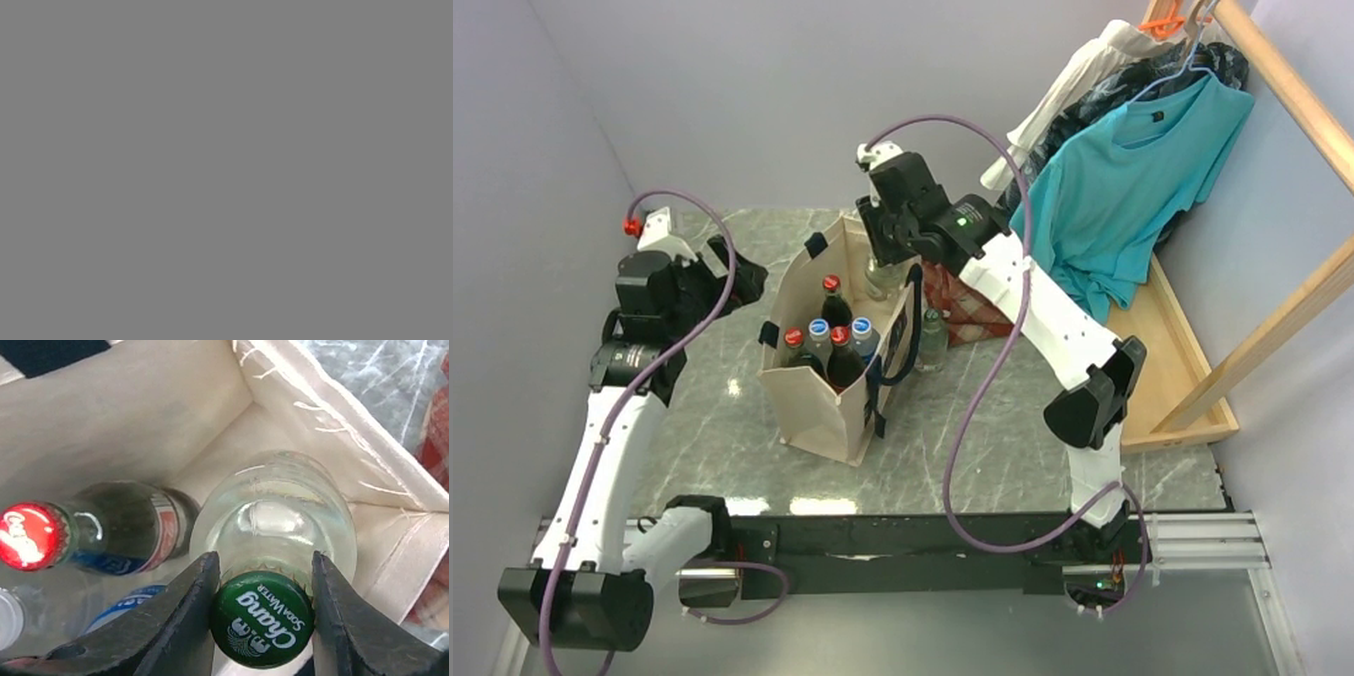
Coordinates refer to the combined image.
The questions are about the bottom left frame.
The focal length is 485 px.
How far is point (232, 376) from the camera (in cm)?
32.1
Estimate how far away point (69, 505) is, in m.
0.23
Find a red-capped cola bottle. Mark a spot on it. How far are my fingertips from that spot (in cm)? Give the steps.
Where the fingertips would meet: pixel (264, 563), depth: about 14.9 cm
Red-capped cola bottle: pixel (31, 537), depth: about 18.2 cm
Ahead = object depth - fingertip depth = 18.2 - 14.9 = 3.3 cm
Right of the fingertips: about -9.0 cm
Down from the fingertips: about -0.6 cm
Total distance = sqrt(ahead^2 + right^2 + down^2) = sqrt(3.3^2 + (-9.0)^2 + (-0.6)^2) = 9.6 cm
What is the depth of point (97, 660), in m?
0.03
